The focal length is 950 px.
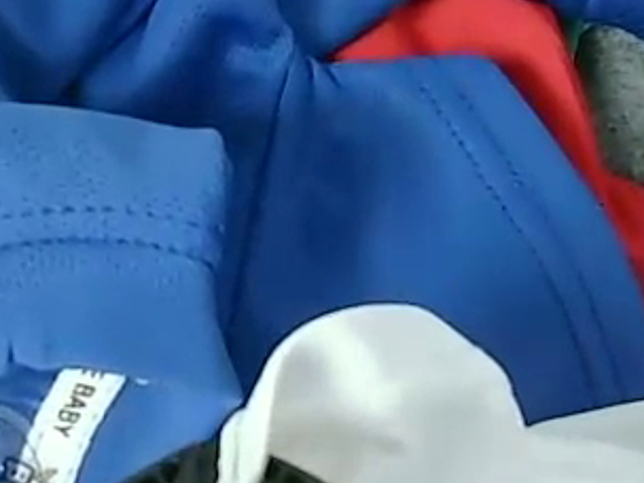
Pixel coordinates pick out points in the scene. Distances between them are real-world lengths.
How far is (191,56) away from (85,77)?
0.073ft

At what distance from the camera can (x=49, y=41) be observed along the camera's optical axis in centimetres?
18.9

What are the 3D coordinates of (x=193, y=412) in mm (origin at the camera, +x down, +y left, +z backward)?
(28, 21, -154)

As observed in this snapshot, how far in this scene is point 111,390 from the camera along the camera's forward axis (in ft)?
0.513

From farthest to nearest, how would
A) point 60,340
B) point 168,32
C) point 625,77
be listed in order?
point 625,77 > point 168,32 > point 60,340

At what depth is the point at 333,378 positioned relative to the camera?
140 mm

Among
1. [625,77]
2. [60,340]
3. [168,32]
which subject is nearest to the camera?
[60,340]

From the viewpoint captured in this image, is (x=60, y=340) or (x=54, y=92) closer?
(x=60, y=340)

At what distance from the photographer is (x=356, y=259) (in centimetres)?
19.3

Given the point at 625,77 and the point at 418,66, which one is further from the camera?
the point at 625,77

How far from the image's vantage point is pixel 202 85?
0.195 m

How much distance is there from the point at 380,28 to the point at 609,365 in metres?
0.088

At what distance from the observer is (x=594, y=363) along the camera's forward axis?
0.647 feet

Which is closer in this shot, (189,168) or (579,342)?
(189,168)

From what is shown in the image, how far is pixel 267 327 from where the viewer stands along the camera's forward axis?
0.191 m

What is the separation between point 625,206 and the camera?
23.5 cm

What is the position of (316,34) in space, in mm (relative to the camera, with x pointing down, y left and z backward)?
(-44, 1, -206)

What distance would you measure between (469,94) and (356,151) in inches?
1.04

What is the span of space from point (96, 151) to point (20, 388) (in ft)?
0.142

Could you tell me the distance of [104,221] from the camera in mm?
142

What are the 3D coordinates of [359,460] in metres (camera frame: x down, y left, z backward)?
(0.034, -0.006, -0.145)

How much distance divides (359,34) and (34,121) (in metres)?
0.089
